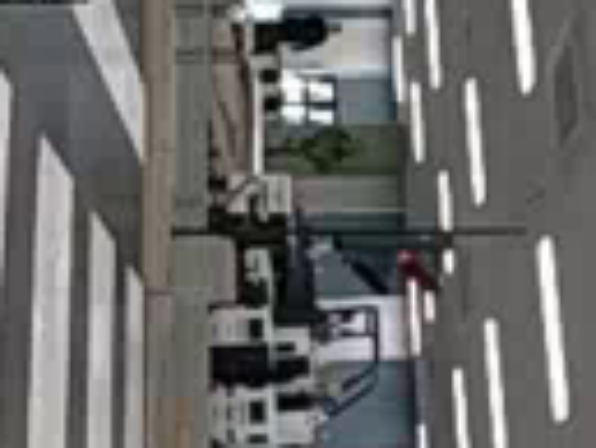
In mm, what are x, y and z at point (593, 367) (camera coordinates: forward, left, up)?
(5700, -1743, -844)

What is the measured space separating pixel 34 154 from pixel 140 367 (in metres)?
2.521

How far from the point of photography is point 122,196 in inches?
237.86

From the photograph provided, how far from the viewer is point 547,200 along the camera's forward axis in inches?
261.78

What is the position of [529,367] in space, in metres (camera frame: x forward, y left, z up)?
(7.426, -1.759, -1.089)

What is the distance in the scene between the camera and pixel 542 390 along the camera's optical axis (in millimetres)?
6997

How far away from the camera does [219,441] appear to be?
924.2 centimetres

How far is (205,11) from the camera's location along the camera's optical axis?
7.549m

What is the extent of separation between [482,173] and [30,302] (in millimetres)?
5636

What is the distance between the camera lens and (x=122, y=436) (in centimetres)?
568.9

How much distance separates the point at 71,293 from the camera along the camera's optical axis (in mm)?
4748

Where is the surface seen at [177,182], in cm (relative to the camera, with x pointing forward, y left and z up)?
(771.0, 84.7, 29.8)

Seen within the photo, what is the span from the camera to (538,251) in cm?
688.7

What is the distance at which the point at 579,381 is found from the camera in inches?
234.45
